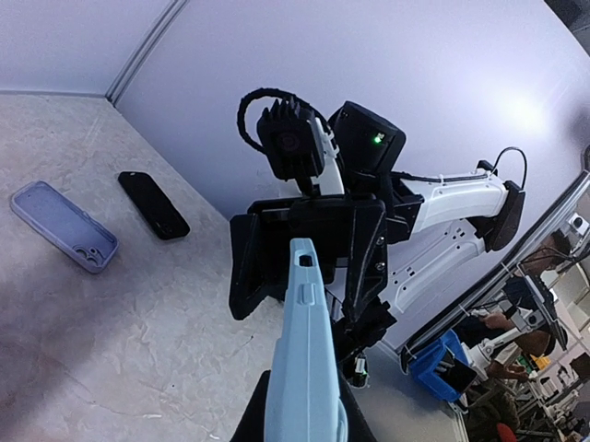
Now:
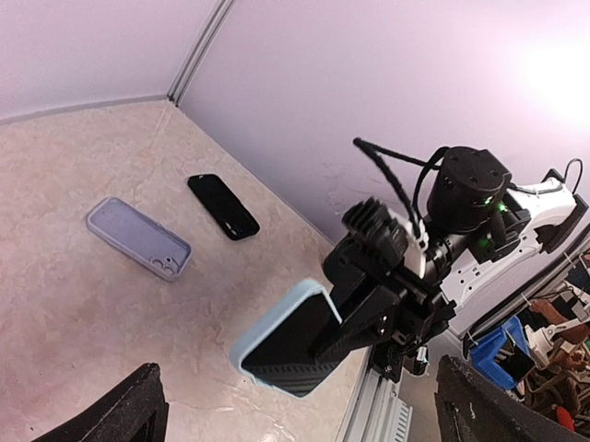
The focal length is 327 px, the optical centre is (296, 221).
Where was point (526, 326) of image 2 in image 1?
[462, 343]
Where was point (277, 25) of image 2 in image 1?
[223, 31]
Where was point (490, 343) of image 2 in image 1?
[430, 355]
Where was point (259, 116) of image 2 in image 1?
[195, 122]
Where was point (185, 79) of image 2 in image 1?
[125, 80]
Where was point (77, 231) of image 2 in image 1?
[0, 210]
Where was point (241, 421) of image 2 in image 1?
[171, 430]
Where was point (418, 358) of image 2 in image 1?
[357, 370]
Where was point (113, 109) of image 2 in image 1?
[51, 98]
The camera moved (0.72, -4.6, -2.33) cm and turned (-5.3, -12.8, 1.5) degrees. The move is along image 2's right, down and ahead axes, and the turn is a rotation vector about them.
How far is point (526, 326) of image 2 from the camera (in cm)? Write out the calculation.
Same point in image 1: (462, 343)
Lens distortion: too large to triangulate
Estimated depth: about 110.4 cm
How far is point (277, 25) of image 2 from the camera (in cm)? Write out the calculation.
Same point in image 1: (223, 31)
Lens distortion: too large to triangulate
Estimated depth: about 66.5 cm
